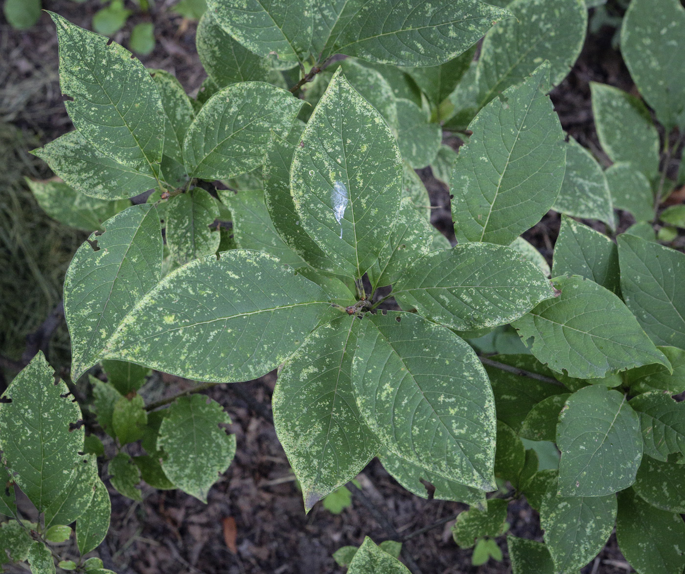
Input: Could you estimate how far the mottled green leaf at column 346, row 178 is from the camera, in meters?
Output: I'd estimate 0.327 m.
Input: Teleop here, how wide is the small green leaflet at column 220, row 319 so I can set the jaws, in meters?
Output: My estimate is 0.058 m.
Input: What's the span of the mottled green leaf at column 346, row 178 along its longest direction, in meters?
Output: close to 0.101 m
